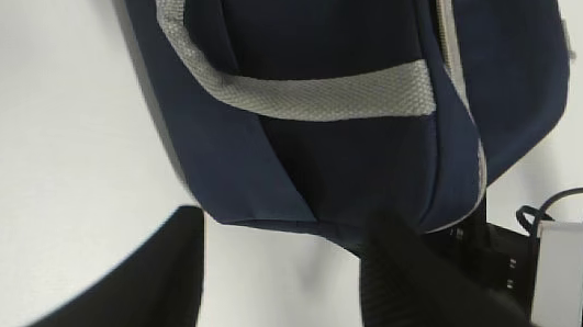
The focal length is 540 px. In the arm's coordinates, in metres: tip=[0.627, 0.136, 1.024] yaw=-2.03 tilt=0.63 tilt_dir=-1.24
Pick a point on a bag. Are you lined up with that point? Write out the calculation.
Bag: pixel (350, 34)
Where the gripper would land if it went straight down: (108, 194)
Error right in the image ≈ 0.061 m
Error up in the image ≈ 0.071 m
Image right, in the arm's axes = (cos(yaw), sin(yaw)) = (cos(-2.03), sin(-2.03)) = (-0.443, -0.896)
Image up, in the arm's axes = (-sin(yaw), cos(yaw)) = (0.896, -0.443)
Move = error right · image right + error up · image up = 0.061 · (-0.443, -0.896) + 0.071 · (0.896, -0.443) = (0.037, -0.086) m
New position = tip + move = (0.627, 0.136) + (0.037, -0.086) = (0.664, 0.050) m
Distance to move = √(0.037² + (-0.086)²) = 0.094 m
Lined up (within 0.02 m)? 0.094 ≥ 0.02, so no
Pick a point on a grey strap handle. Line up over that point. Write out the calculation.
Grey strap handle: pixel (370, 102)
Where the gripper would land if it went straight down: (108, 194)
Error right in the image ≈ 0.065 m
Error up in the image ≈ 0.044 m
Image right, in the arm's axes = (cos(yaw), sin(yaw)) = (cos(-2.03), sin(-2.03)) = (-0.443, -0.896)
Image up, in the arm's axes = (-sin(yaw), cos(yaw)) = (0.896, -0.443)
Move = error right · image right + error up · image up = 0.065 · (-0.443, -0.896) + 0.044 · (0.896, -0.443) = (0.011, -0.078) m
New position = tip + move = (0.627, 0.136) + (0.011, -0.078) = (0.638, 0.058) m
Distance to move = √(0.011² + (-0.078)²) = 0.079 m
Lined up before the move (within 0.02 m)? 0.079 ≥ 0.02, so no
